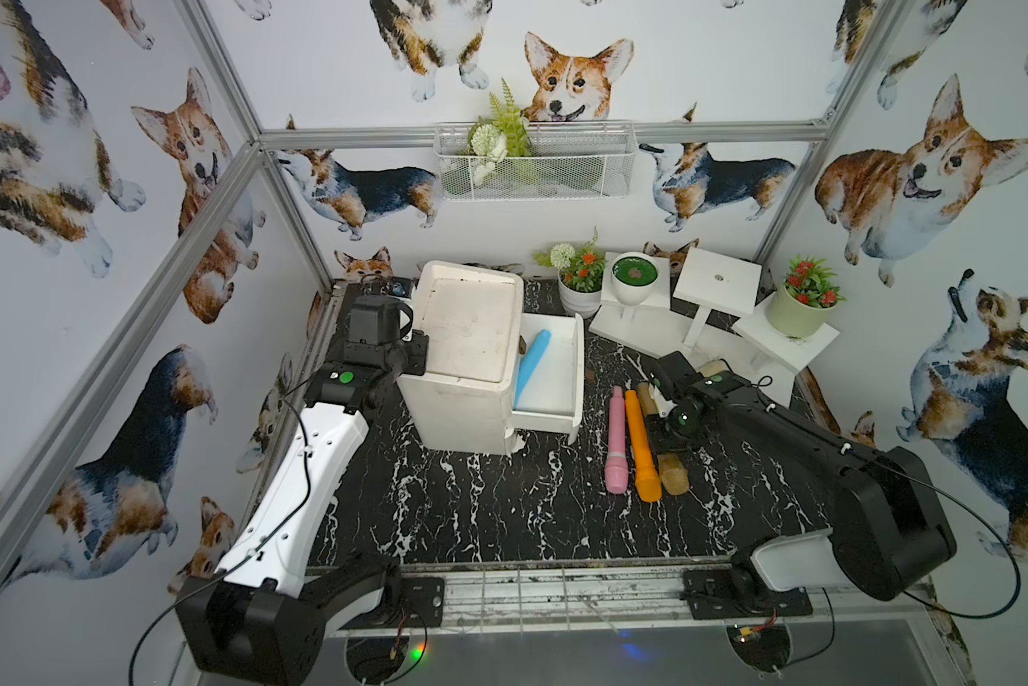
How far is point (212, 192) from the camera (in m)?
0.81
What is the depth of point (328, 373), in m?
0.52
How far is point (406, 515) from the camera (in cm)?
84.9
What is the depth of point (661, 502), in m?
0.86
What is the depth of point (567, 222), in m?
1.14
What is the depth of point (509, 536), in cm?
82.7
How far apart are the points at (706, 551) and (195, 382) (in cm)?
93.1
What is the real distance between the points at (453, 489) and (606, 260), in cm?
59.8
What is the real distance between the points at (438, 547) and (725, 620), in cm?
49.7
